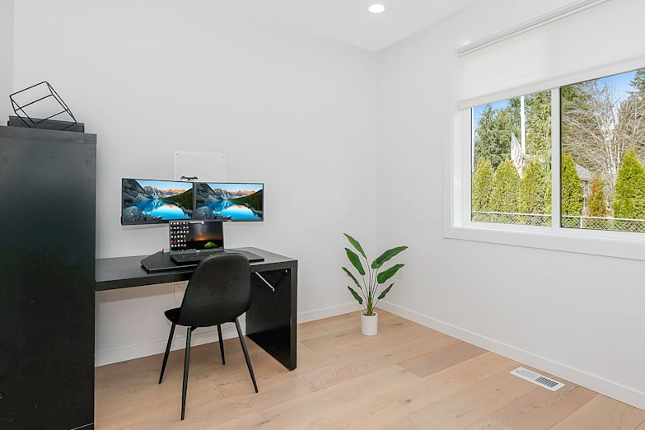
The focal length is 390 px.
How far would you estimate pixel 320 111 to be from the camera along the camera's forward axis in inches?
149

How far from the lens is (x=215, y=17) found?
124 inches

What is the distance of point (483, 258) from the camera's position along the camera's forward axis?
10.2 feet

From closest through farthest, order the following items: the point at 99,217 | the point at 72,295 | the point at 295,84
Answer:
the point at 72,295, the point at 99,217, the point at 295,84

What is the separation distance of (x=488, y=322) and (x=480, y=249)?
0.57 m

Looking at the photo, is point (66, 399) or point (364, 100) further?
point (364, 100)

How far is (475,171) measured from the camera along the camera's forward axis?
3351mm

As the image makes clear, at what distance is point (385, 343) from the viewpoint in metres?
3.27

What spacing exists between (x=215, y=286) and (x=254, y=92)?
1841 mm

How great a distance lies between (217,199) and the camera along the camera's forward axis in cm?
311

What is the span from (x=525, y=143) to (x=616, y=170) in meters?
0.66

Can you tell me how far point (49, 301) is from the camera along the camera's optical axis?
1.94m

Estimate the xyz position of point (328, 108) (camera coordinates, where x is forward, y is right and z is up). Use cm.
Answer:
(383, 6, 106)

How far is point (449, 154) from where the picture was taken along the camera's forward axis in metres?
3.32

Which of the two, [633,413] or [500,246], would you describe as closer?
[633,413]

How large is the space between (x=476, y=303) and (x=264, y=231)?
1868mm

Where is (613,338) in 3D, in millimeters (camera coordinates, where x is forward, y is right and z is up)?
(2364, 1744, -739)

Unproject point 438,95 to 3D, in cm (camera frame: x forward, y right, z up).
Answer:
(342, 103, 107)

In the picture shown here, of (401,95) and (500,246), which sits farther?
(401,95)

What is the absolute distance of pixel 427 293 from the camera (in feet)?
11.9

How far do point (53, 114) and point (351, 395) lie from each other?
8.66 ft

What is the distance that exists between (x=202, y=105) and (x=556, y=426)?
10.3ft

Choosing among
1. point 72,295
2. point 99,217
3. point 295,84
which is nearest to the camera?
point 72,295
